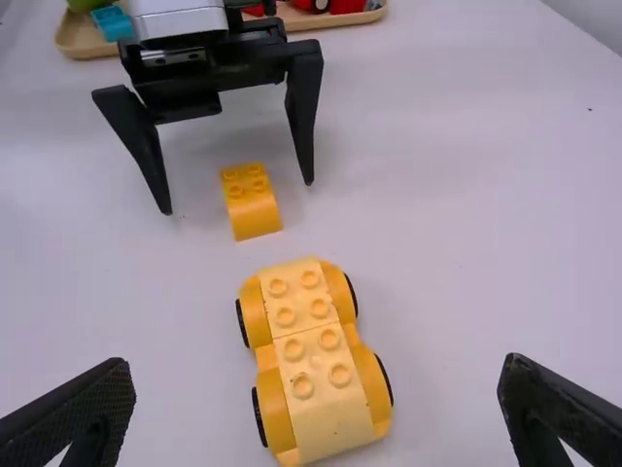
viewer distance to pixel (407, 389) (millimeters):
192
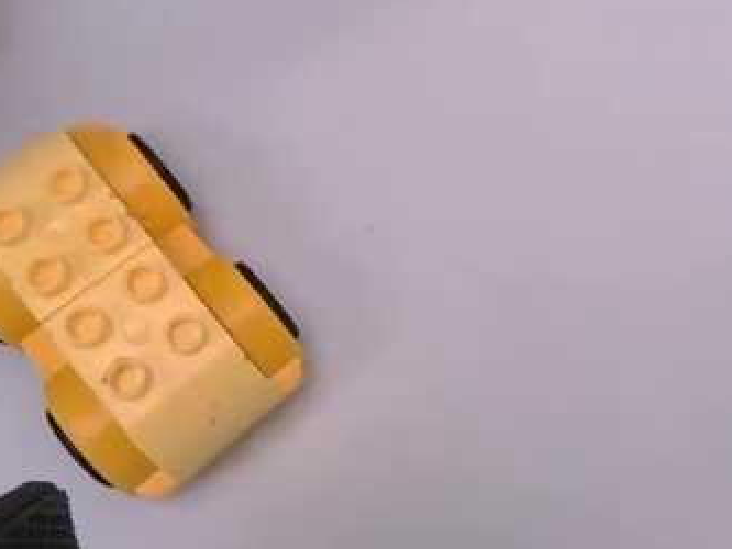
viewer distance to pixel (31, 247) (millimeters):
217
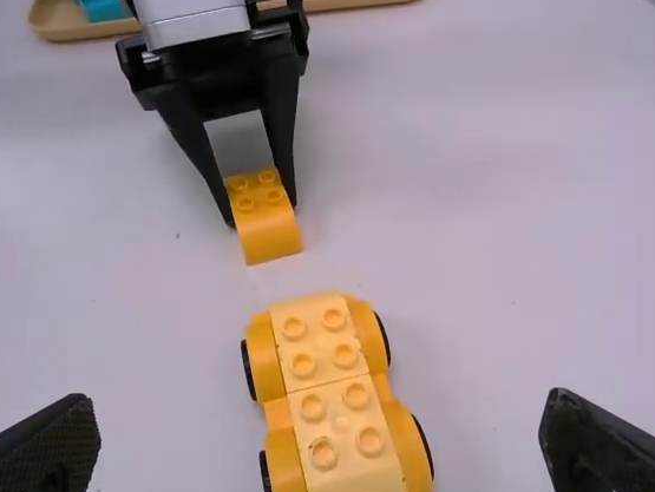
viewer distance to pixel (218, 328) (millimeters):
226
